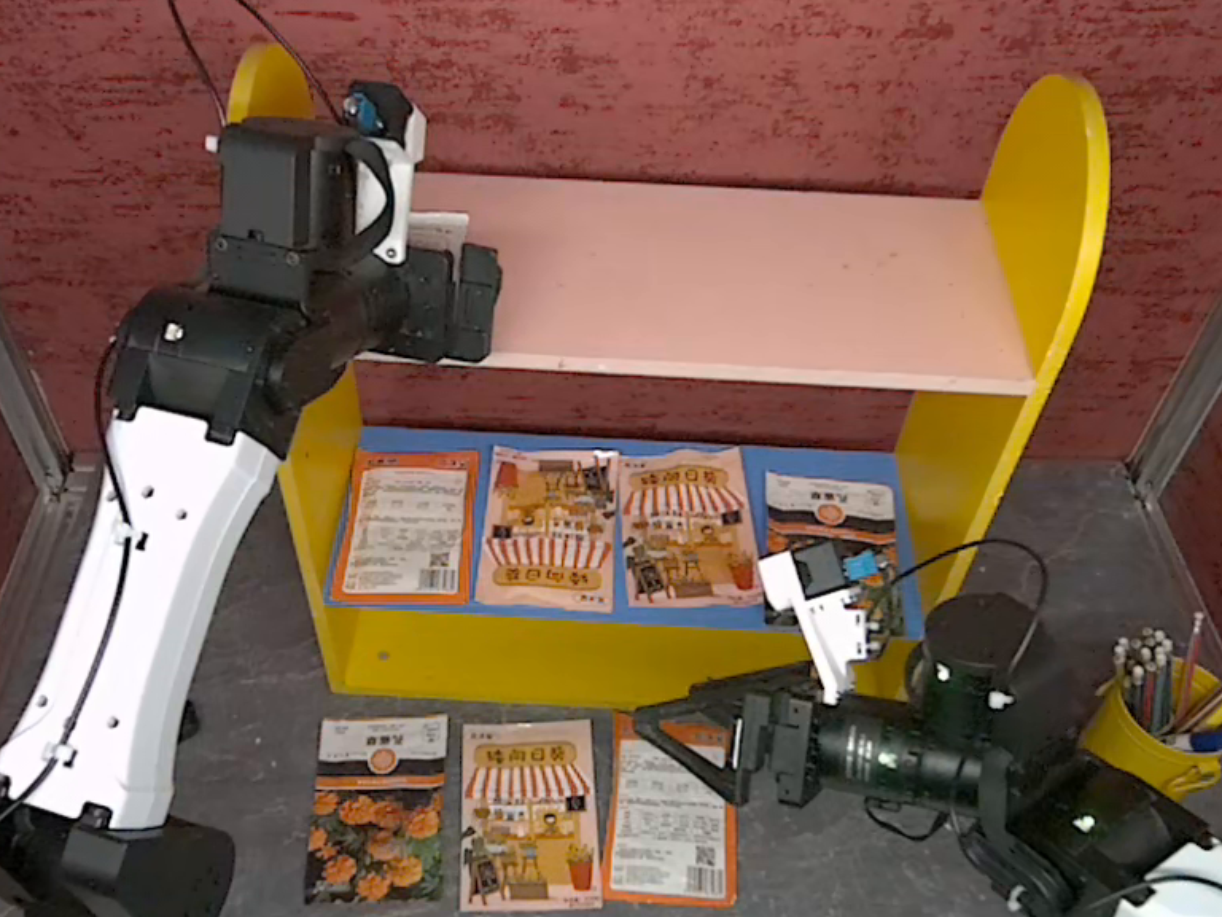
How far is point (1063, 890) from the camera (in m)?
0.549
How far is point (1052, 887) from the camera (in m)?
0.549
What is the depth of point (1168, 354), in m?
1.163
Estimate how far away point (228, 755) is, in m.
1.010
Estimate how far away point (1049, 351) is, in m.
0.701
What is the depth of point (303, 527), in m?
0.873
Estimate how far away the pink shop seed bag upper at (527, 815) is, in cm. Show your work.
Opposite edges: (457, 815), (597, 815)
Real size ~ 11.8 cm
Size in the image = 597 - 457 = 140 px
Focal length ~ 1150 px
Depth = focal length * real size / size in the image = 1150 * 11.8 / 140 = 96.9 cm
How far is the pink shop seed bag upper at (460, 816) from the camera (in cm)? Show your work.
Opposite edges: (457, 911), (463, 721)
Real size ~ 16.9 cm
Size in the image = sqrt((463 - 457)**2 + (911 - 721)**2) = 190 px
Depth = focal length * real size / size in the image = 1150 * 16.9 / 190 = 102.3 cm
